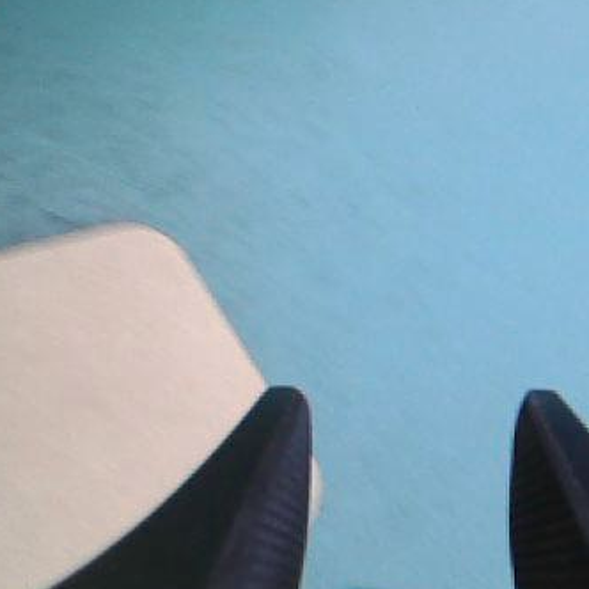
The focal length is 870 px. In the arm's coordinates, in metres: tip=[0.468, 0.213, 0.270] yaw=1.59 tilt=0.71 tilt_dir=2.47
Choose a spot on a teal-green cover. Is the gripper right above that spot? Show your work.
Teal-green cover: at (458, 102)
Going straight down, the gripper lands at: (131, 401)
Gap right in the image ≈ 0.113 m
Gap up in the image ≈ 0.114 m
Image right, in the arm's axes = (cos(yaw), sin(yaw)) = (cos(1.59), sin(1.59)) = (-0.019, 1.000)
Image up, in the arm's axes = (-sin(yaw), cos(yaw)) = (-1.000, -0.019)
Move = gap right × image right + gap up × image up = 0.113 × (-0.019, 1.000) + 0.114 × (-1.000, -0.019) = (-0.116, 0.111) m
New position = tip + move = (0.468, 0.213) + (-0.116, 0.111) = (0.352, 0.324) m
Distance to move = √((-0.116)² + 0.111²) = 0.161 m
Lined up (within 0.02 m)? 0.161 ≥ 0.02, so no
